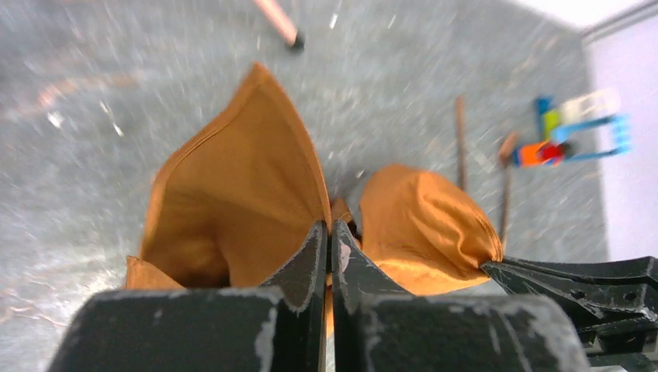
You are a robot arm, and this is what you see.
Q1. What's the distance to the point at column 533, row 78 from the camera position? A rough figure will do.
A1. Its depth is about 63 cm.

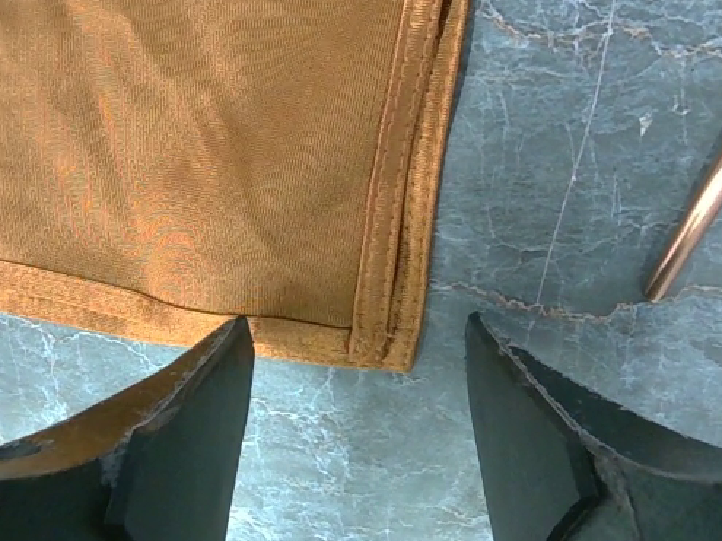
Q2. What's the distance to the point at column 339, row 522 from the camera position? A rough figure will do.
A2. Its depth is about 18 cm.

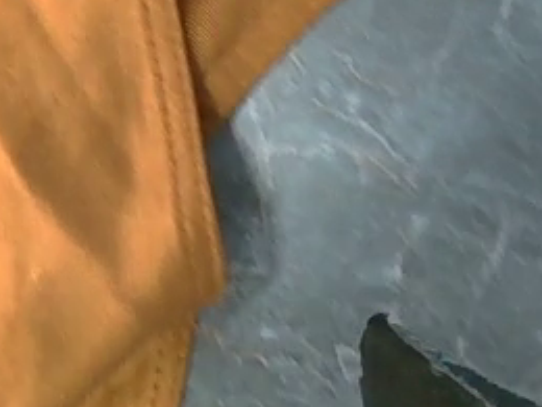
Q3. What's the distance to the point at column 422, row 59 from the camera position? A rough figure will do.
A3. Its depth is about 18 cm.

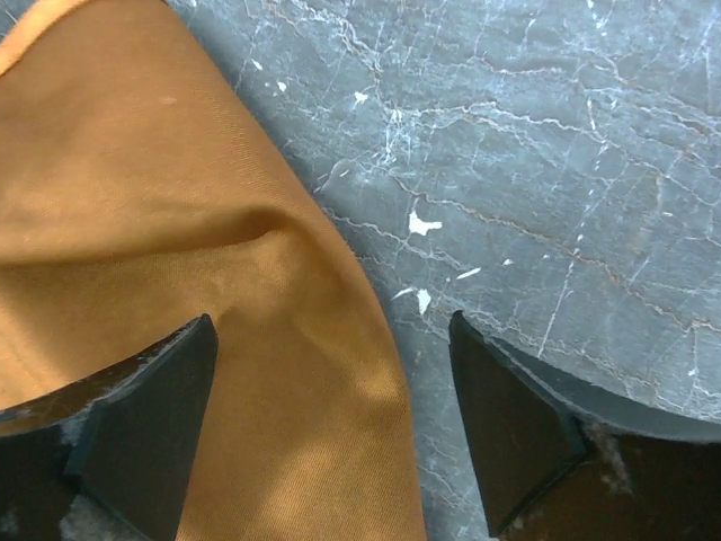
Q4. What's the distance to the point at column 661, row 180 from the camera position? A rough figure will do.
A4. Its depth is about 16 cm.

